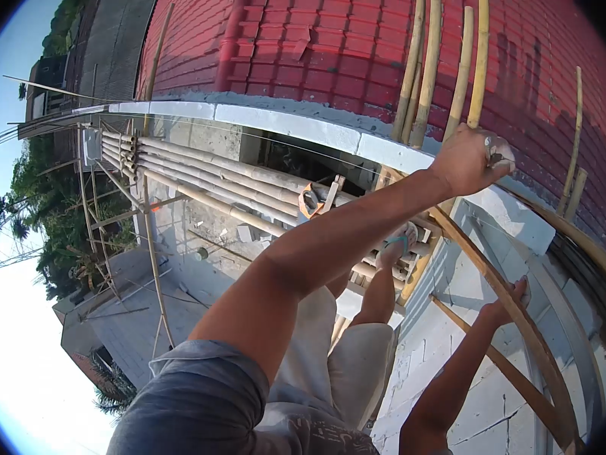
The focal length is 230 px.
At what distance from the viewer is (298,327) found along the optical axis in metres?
0.54

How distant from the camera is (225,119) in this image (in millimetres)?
803

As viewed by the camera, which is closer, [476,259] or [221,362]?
[221,362]

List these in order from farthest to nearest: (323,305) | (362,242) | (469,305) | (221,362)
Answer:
(469,305)
(323,305)
(362,242)
(221,362)

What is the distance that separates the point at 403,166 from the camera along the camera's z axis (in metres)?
0.61

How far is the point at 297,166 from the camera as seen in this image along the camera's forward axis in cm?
572.6

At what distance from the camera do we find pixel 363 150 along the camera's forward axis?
0.64m

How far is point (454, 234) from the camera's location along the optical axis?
0.34m

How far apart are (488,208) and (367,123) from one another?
106.8cm

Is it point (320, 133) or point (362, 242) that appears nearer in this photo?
point (362, 242)

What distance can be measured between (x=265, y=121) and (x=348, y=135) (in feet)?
0.96

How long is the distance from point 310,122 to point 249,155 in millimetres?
2008

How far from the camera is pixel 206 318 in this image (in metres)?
0.19

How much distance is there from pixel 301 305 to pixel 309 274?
374mm

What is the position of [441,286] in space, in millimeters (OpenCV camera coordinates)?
(900, 381, 1287)

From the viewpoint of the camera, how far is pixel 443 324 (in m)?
0.99

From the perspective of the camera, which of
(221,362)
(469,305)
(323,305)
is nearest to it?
(221,362)

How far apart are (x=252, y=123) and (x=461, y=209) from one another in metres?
1.50

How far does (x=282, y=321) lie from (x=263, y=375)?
0.07m

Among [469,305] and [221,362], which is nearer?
[221,362]

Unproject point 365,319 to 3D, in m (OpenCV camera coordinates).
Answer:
(0.188, 0.275, 0.645)

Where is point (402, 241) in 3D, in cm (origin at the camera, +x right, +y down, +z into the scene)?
(42.1, 6.0, 92.1)

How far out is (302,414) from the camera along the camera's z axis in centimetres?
21.5
